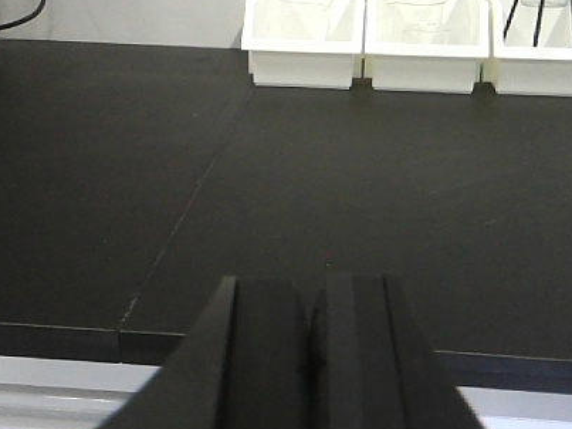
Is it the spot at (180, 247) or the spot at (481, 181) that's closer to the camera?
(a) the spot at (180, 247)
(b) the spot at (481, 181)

a

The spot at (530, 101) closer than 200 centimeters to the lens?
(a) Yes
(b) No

a

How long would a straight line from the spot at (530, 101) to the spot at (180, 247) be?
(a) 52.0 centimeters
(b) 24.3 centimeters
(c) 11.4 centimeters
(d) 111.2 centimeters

a

